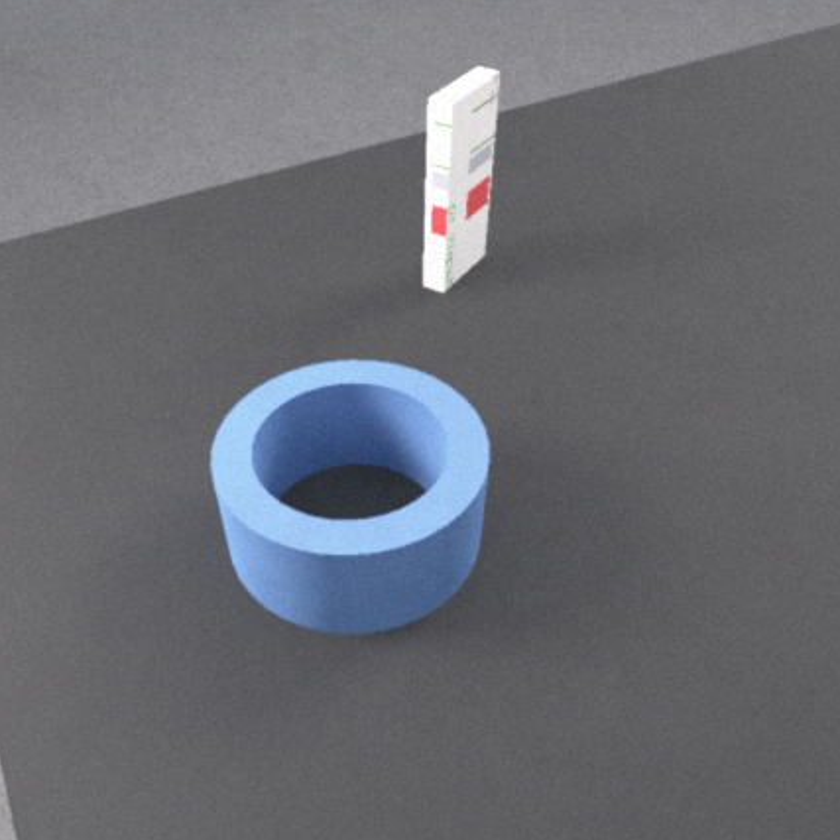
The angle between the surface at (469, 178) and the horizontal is 90°.
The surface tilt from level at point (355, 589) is 90°.
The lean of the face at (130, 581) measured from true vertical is 90°.
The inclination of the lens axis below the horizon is 42°.
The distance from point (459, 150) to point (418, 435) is 17 centimeters.
